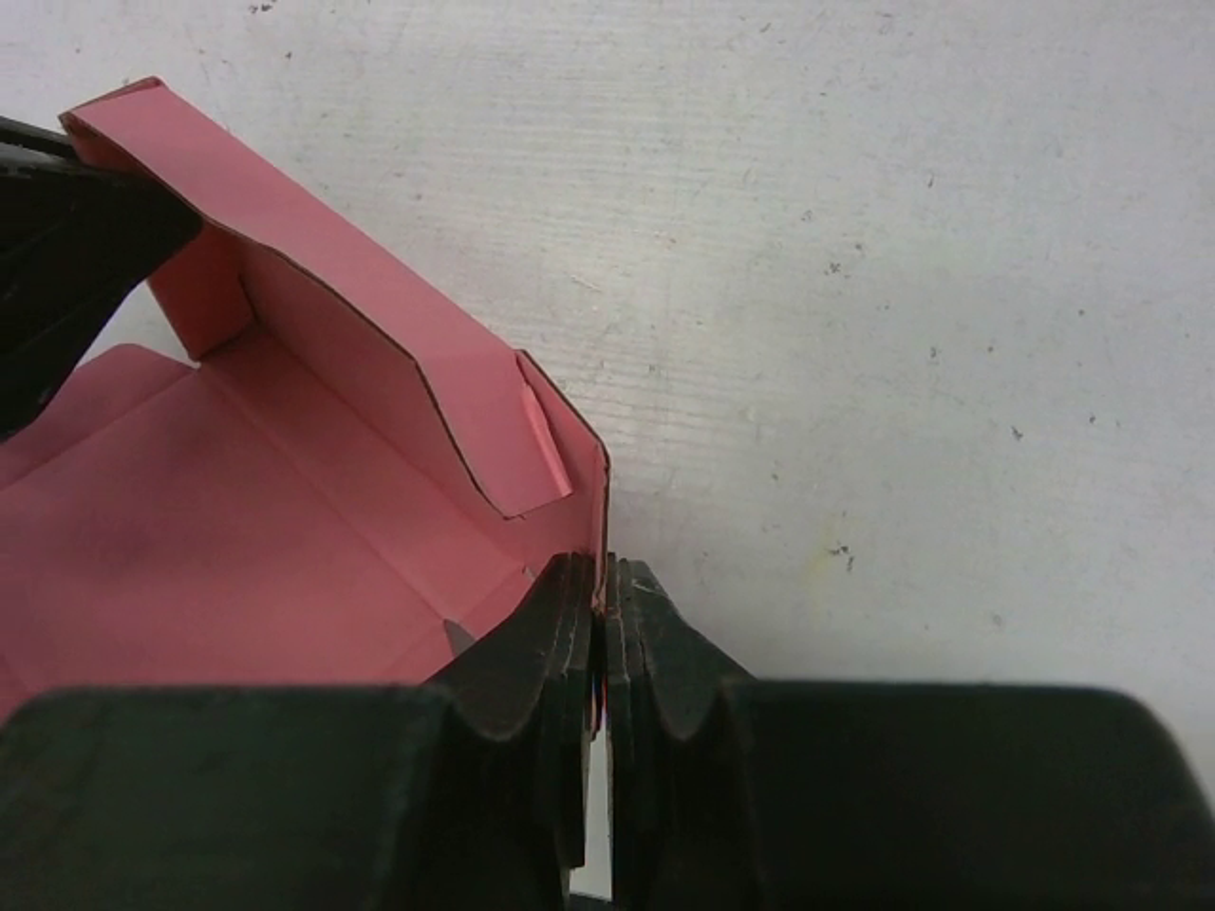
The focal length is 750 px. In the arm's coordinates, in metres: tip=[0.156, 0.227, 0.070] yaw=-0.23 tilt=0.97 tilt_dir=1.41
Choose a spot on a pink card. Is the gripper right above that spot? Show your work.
Pink card: at (335, 498)
Spot straight below the gripper: (589, 546)
Error right in the image ≈ -0.076 m
Error up in the image ≈ 0.011 m
Image right, in the arm's axes = (cos(yaw), sin(yaw)) = (cos(-0.23), sin(-0.23)) = (0.974, -0.228)
Image up, in the arm's axes = (-sin(yaw), cos(yaw)) = (0.228, 0.974)
Move = error right × image right + error up × image up = -0.076 × (0.974, -0.228) + 0.011 × (0.228, 0.974) = (-0.072, 0.028) m
Target = tip + move = (0.156, 0.227) + (-0.072, 0.028) = (0.084, 0.255) m
Length of the move = √((-0.072)² + 0.028²) = 0.077 m
Lined up (within 0.02 m)? 0.077 ≥ 0.02, so no
